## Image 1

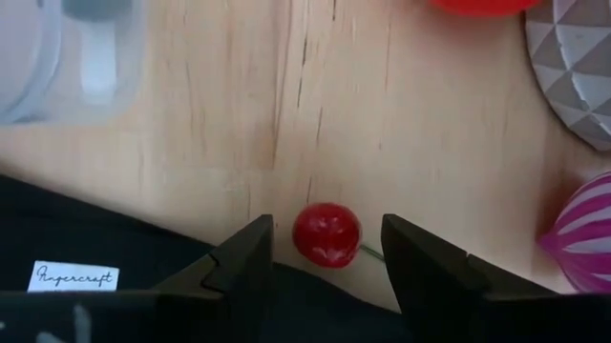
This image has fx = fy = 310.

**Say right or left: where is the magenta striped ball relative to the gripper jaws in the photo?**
right

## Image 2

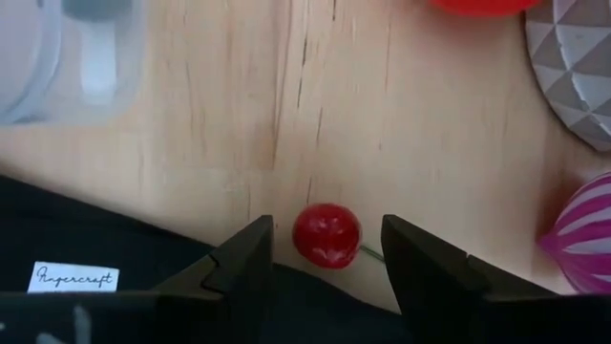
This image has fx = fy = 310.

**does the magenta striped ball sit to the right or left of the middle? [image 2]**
right

